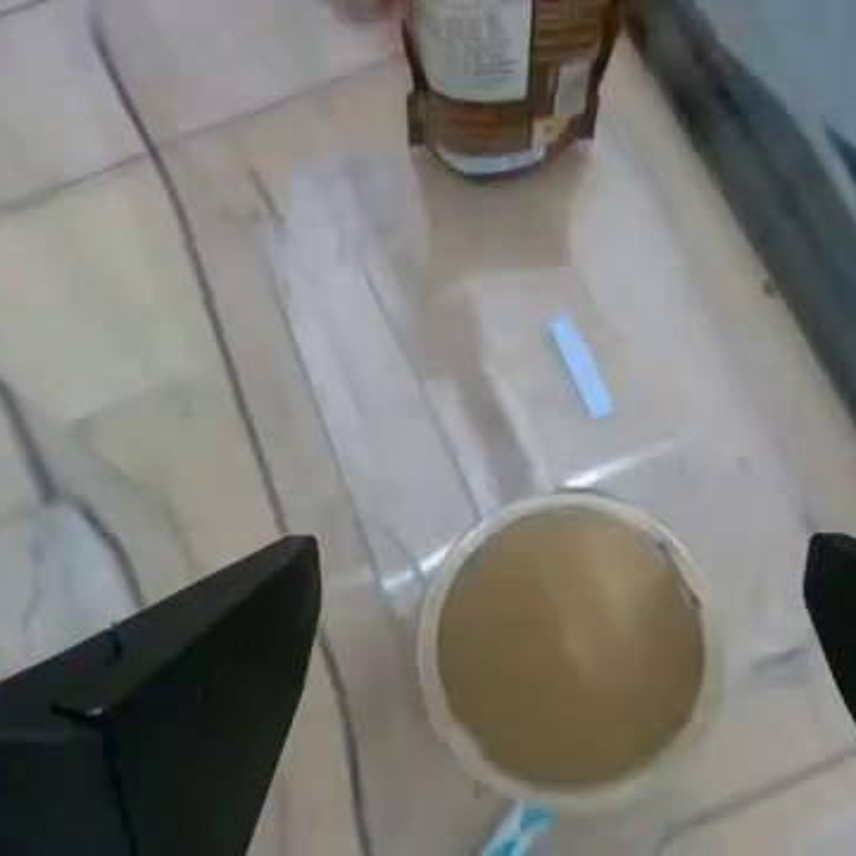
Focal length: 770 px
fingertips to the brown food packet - 19 centimetres
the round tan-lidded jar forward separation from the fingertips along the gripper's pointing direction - 3 centimetres
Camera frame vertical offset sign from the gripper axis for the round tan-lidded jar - down
